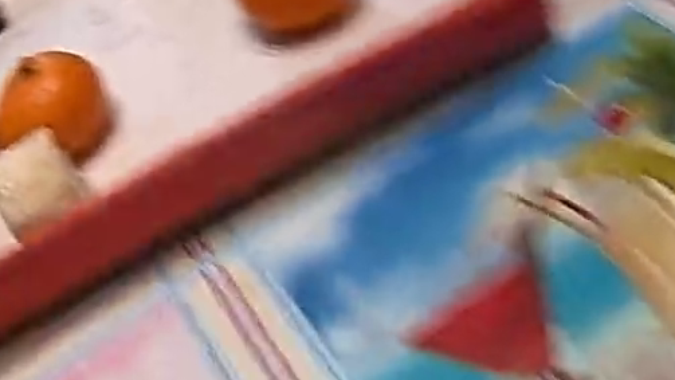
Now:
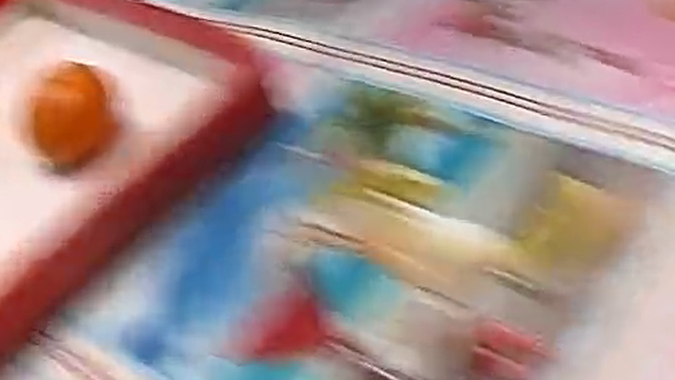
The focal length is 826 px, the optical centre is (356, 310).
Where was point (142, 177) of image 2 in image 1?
[364, 74]
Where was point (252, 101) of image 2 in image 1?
[520, 12]
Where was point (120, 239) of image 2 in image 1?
[319, 146]
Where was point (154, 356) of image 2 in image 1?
[322, 314]
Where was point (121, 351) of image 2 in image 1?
[284, 293]
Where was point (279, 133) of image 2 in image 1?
[545, 62]
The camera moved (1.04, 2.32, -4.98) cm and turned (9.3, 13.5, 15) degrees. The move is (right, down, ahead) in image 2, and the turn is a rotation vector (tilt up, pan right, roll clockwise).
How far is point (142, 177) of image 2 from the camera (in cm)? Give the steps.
In image 1: (364, 74)
Lens distortion: too large to triangulate
Depth ≈ 23.3 cm
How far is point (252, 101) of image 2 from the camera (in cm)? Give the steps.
In image 1: (520, 12)
Lens distortion: too large to triangulate
Depth ≈ 25.2 cm
